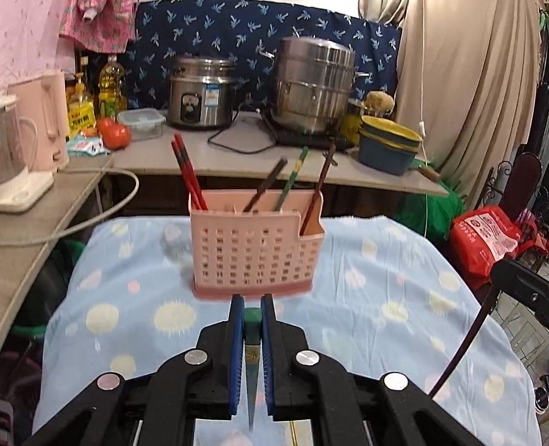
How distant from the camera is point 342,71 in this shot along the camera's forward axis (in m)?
0.811

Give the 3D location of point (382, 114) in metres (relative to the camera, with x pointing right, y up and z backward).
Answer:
(0.440, 0.432, -1.034)

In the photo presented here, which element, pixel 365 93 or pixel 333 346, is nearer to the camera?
pixel 333 346

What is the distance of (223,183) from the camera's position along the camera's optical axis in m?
0.808

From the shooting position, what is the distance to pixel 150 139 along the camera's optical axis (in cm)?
83.2

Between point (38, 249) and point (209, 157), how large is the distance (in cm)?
51.6

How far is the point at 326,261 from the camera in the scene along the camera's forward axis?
0.506 metres

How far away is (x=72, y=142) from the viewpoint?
659 millimetres

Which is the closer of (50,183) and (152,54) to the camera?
(50,183)

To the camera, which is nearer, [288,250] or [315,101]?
[288,250]

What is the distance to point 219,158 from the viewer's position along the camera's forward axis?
76.2cm

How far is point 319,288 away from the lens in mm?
453

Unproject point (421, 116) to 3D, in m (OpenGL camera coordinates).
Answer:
(0.644, 0.459, -1.060)

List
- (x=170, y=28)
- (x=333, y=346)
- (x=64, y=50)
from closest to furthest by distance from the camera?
(x=333, y=346)
(x=64, y=50)
(x=170, y=28)

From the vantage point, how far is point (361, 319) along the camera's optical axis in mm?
396

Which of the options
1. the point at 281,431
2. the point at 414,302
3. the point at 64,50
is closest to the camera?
the point at 281,431

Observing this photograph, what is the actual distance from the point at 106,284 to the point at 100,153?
0.433 m

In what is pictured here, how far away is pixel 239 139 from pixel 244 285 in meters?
0.642

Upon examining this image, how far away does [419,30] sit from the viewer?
86.7 cm

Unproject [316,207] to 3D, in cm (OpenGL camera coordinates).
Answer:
(6.2, 2.3, -42.1)

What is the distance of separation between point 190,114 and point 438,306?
2.921 feet

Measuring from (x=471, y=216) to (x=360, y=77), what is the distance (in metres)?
0.778

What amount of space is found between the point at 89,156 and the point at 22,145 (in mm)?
201
